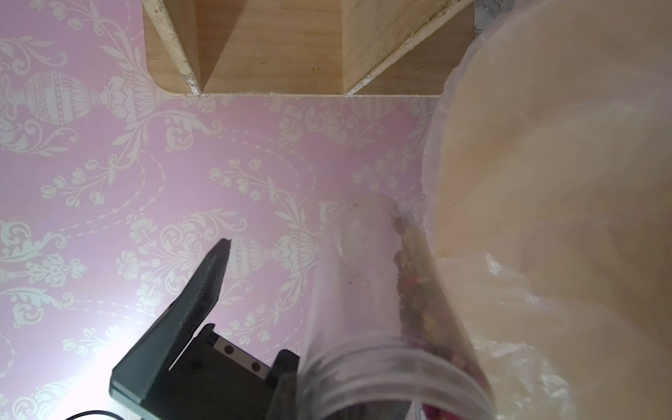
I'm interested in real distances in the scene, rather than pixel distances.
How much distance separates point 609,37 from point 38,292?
75.9 centimetres

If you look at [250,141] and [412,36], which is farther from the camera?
[250,141]

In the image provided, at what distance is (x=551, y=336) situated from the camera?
16.8cm

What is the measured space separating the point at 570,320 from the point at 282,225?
507mm

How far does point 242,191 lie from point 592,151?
51.3 cm

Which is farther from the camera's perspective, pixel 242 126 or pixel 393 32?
pixel 242 126

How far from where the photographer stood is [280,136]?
0.603 metres

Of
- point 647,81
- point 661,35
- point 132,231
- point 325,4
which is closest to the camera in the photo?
point 661,35

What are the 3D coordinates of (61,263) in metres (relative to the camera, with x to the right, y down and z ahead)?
(-0.486, 0.087, 0.519)

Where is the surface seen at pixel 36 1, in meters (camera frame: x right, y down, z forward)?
(-0.476, -0.308, 0.460)

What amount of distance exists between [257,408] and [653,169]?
10.08 inches

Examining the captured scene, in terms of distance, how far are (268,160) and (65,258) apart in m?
0.397

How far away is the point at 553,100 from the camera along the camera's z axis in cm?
16.1

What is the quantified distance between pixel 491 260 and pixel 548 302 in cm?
3.1

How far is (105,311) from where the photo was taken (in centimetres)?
55.1

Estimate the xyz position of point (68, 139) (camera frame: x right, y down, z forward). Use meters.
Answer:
(-0.453, -0.111, 0.498)

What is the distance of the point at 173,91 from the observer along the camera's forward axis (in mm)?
403

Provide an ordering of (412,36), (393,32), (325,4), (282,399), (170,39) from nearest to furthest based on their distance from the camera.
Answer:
(282,399), (170,39), (412,36), (393,32), (325,4)

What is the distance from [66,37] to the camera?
47.9cm

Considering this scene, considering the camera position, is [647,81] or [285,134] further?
[285,134]

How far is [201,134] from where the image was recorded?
561mm

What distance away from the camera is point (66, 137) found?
0.496 metres

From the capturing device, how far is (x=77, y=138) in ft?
1.647
